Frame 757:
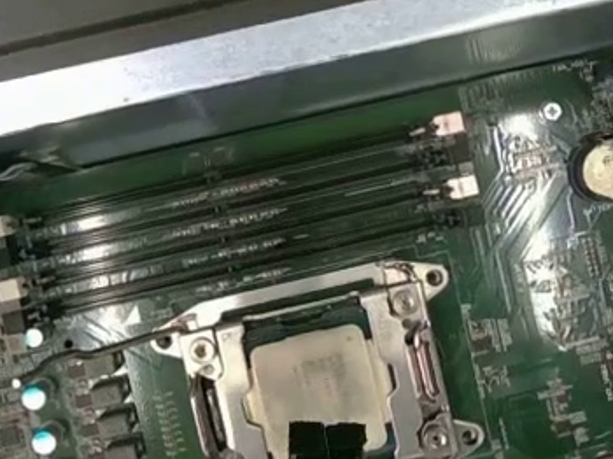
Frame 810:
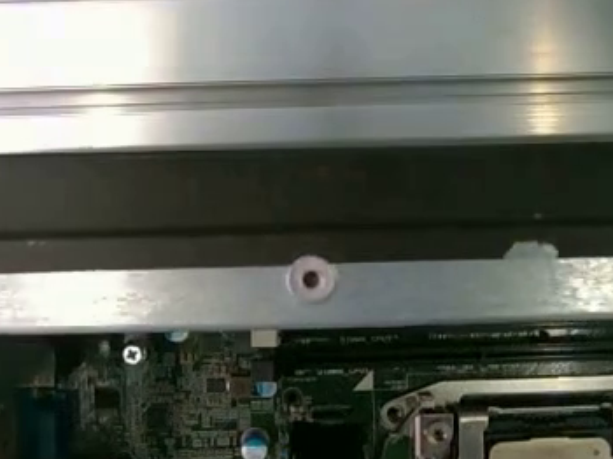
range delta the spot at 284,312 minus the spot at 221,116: -18 cm.
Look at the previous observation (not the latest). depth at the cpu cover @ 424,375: 24 cm.
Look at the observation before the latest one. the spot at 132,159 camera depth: 23 cm.
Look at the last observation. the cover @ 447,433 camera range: 22 cm.
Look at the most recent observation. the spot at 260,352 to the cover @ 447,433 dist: 6 cm.
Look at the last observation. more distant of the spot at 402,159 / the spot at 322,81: The spot at 322,81.
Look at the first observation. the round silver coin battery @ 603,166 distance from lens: 24 cm.
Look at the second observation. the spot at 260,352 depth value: 22 cm.
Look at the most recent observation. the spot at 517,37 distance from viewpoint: 25 cm.
